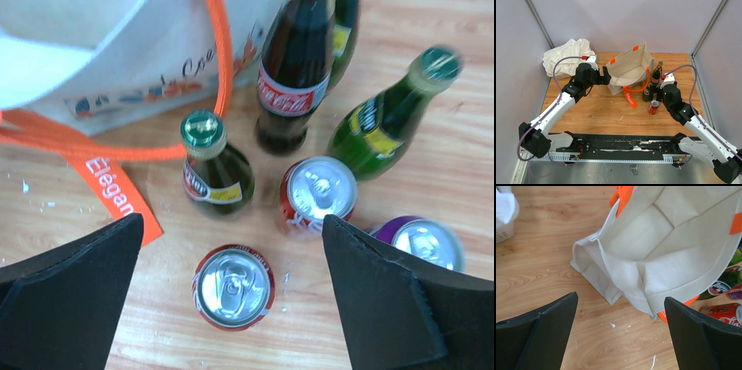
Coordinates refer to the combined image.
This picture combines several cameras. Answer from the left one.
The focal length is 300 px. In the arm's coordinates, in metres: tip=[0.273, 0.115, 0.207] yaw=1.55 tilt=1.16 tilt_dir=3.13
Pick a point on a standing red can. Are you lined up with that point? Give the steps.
Standing red can: pixel (233, 287)
Spot straight below the gripper: (238, 240)
Error right in the image ≈ -0.003 m
Error up in the image ≈ -0.034 m
Image right, in the arm's axes = (cos(yaw), sin(yaw)) = (cos(1.55), sin(1.55)) = (0.021, 1.000)
Image up, in the arm's axes = (-sin(yaw), cos(yaw)) = (-1.000, 0.021)
Move = error right * image right + error up * image up = -0.003 * (0.021, 1.000) + (-0.034) * (-1.000, 0.021) = (0.034, -0.004) m
New position = tip + move = (0.273, 0.115) + (0.034, -0.004) = (0.307, 0.111) m
Length of the move = sqrt(0.034^2 + (-0.004)^2) = 0.034 m
Lined up (within 0.02 m)? 0.034 >= 0.02, so no
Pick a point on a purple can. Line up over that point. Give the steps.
Purple can: pixel (420, 243)
Spot straight below the gripper: (238, 240)
Error right in the image ≈ 0.138 m
Error up in the image ≈ -0.002 m
Image right, in the arm's axes = (cos(yaw), sin(yaw)) = (cos(1.55), sin(1.55)) = (0.021, 1.000)
Image up, in the arm's axes = (-sin(yaw), cos(yaw)) = (-1.000, 0.021)
Move = error right * image right + error up * image up = 0.138 * (0.021, 1.000) + (-0.002) * (-1.000, 0.021) = (0.005, 0.138) m
New position = tip + move = (0.273, 0.115) + (0.005, 0.138) = (0.278, 0.253) m
Length of the move = sqrt(0.005^2 + 0.138^2) = 0.138 m
Lined up before moving (within 0.02 m)? 0.138 >= 0.02, so no
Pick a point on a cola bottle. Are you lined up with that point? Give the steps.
Cola bottle: pixel (298, 73)
Spot straight below the gripper: (238, 240)
Error right in the image ≈ 0.045 m
Error up in the image ≈ 0.114 m
Image right, in the arm's axes = (cos(yaw), sin(yaw)) = (cos(1.55), sin(1.55)) = (0.021, 1.000)
Image up, in the arm's axes = (-sin(yaw), cos(yaw)) = (-1.000, 0.021)
Move = error right * image right + error up * image up = 0.045 * (0.021, 1.000) + 0.114 * (-1.000, 0.021) = (-0.113, 0.047) m
New position = tip + move = (0.273, 0.115) + (-0.113, 0.047) = (0.160, 0.162) m
Length of the move = sqrt((-0.113)^2 + 0.047^2) = 0.122 m
Lined up (within 0.02 m)? 0.122 >= 0.02, so no
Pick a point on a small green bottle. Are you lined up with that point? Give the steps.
Small green bottle: pixel (213, 174)
Spot straight below the gripper: (238, 240)
Error right in the image ≈ -0.017 m
Error up in the image ≈ 0.045 m
Image right, in the arm's axes = (cos(yaw), sin(yaw)) = (cos(1.55), sin(1.55)) = (0.021, 1.000)
Image up, in the arm's axes = (-sin(yaw), cos(yaw)) = (-1.000, 0.021)
Move = error right * image right + error up * image up = -0.017 * (0.021, 1.000) + 0.045 * (-1.000, 0.021) = (-0.045, -0.016) m
New position = tip + move = (0.273, 0.115) + (-0.045, -0.016) = (0.228, 0.099) m
Length of the move = sqrt((-0.045)^2 + (-0.016)^2) = 0.048 m
Lined up (within 0.02 m)? 0.048 >= 0.02, so no
